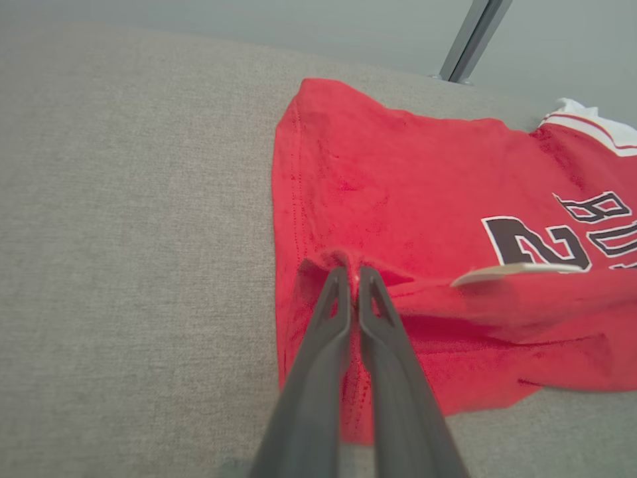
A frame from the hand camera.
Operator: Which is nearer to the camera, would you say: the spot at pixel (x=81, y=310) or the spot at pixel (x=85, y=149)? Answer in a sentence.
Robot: The spot at pixel (x=81, y=310) is in front.
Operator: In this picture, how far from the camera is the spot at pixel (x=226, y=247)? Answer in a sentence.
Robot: Its depth is about 18.1 cm.
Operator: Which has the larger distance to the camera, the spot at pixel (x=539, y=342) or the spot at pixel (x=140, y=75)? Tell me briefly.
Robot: The spot at pixel (x=140, y=75), by depth.
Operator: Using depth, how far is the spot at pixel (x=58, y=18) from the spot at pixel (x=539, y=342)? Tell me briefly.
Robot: Roughly 44.2 cm.
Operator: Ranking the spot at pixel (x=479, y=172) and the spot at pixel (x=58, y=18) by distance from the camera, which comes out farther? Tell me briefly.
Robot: The spot at pixel (x=58, y=18).
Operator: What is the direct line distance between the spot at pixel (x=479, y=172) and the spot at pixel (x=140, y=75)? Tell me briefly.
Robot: Around 26.8 cm.
